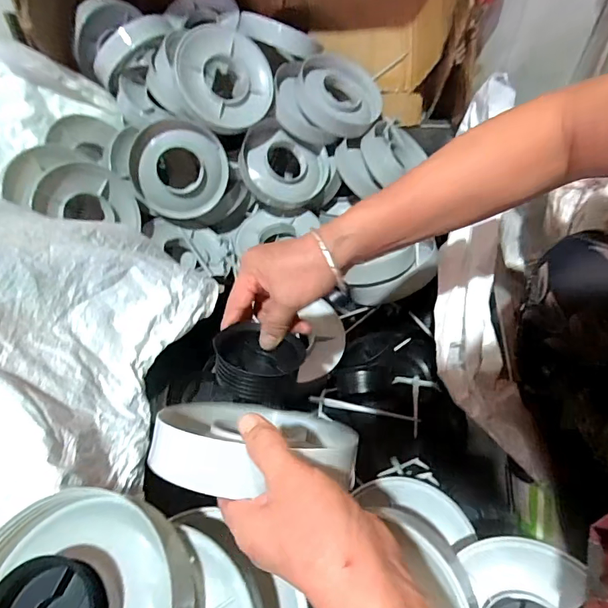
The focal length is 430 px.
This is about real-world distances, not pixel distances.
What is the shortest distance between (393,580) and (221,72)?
2.694 feet

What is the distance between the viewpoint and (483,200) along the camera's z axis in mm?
342

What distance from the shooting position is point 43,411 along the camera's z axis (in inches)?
14.47

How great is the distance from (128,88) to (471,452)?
77.4cm

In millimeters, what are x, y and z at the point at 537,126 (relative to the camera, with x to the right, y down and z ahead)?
(172, -131, 315)

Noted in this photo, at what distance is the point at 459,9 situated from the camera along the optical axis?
60.9cm

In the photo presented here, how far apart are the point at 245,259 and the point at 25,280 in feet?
0.81

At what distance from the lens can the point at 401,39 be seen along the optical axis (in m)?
0.85

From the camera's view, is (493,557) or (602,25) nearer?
(493,557)

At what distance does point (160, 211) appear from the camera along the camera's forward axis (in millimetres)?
724

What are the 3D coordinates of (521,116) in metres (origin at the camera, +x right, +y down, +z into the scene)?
(0.166, -0.143, 0.326)

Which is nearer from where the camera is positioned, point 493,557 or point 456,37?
point 493,557

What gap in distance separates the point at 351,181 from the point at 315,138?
99 mm

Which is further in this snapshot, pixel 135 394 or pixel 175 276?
pixel 175 276

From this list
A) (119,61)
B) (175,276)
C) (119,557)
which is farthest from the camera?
(119,61)

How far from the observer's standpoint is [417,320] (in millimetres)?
633

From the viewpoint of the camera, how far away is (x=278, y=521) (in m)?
0.22

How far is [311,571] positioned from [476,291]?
0.41 m

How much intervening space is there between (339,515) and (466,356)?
1.082ft

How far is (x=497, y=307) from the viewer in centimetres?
56.0

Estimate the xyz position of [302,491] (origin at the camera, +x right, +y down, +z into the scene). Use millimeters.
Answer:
(-1, 97, 221)

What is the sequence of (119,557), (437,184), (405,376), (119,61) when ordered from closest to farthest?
(119,557), (437,184), (405,376), (119,61)

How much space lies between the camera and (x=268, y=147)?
0.76m
